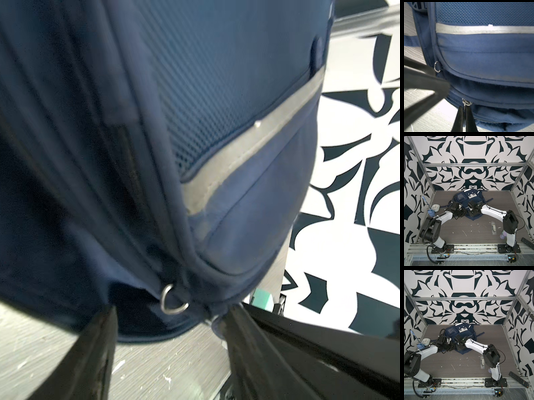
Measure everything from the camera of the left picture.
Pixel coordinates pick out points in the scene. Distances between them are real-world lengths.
Operator: Distance, pixel (346, 155) to pixel (384, 277)?
Robot: 30.4 cm
Operator: What distance is pixel (167, 381) from the camera at?
Robot: 26.2 cm
Operator: What's the distance from my viewpoint to pixel (315, 246)?
Robot: 72.1 cm
